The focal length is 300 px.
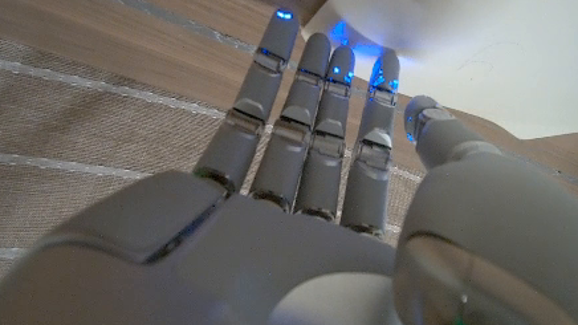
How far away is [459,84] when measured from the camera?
17.3 cm

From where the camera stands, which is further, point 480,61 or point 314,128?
point 480,61

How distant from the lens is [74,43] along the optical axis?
1.171ft

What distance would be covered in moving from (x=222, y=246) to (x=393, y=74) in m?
0.107

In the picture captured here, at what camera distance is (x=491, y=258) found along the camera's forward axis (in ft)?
0.150

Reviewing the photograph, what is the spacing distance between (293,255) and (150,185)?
3.8cm

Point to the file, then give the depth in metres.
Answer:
(548, 4), 0.100 metres

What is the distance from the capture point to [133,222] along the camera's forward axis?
0.069 m

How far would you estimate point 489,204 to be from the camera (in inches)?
1.98

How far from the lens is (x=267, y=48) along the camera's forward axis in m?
0.124

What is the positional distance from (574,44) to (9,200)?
58.2cm

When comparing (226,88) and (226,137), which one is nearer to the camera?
(226,137)

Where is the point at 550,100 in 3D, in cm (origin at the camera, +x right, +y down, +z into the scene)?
(17.4, -3.8, 16.8)

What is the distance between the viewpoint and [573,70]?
134mm

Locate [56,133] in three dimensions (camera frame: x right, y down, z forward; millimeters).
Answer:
(-298, -38, 449)

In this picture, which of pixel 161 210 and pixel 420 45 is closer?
pixel 161 210

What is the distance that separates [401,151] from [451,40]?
0.364 metres

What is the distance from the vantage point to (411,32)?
142mm
